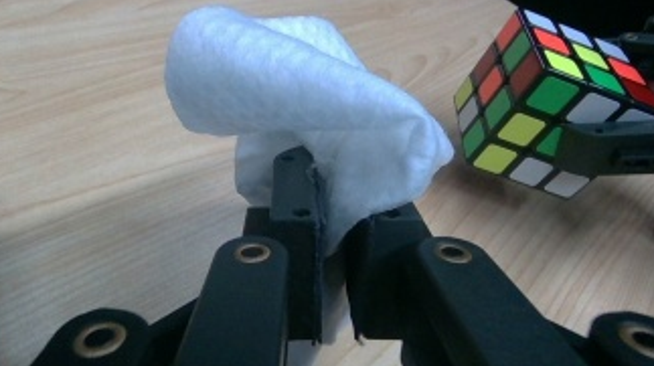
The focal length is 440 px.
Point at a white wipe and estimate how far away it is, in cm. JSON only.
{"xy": [302, 100], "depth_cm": 9.3}
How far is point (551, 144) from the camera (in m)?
0.187
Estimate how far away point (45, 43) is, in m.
0.222
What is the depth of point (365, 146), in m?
0.089
